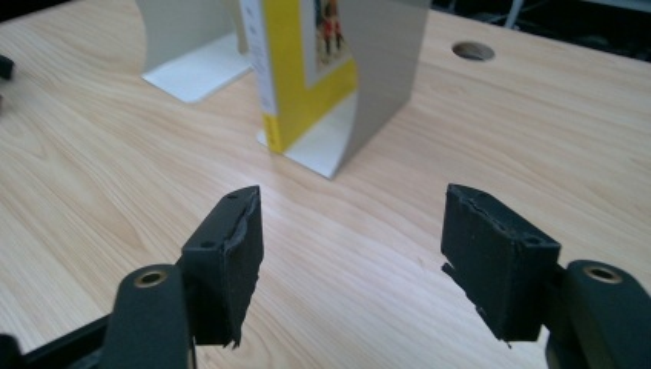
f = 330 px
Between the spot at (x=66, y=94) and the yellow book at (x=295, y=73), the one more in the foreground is the yellow book at (x=295, y=73).
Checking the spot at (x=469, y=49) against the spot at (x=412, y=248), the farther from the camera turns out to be the spot at (x=469, y=49).
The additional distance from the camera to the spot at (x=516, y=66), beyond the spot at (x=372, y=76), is 12.4 cm.
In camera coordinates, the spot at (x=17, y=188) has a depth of 25.8 cm.
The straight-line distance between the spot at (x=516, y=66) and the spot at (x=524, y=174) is 17.4 cm.
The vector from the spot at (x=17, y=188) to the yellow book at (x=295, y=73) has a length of 23.4 cm.
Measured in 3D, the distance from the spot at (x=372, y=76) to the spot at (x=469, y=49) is 22.1 cm.
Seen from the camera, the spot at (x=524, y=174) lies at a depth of 26.4 cm.
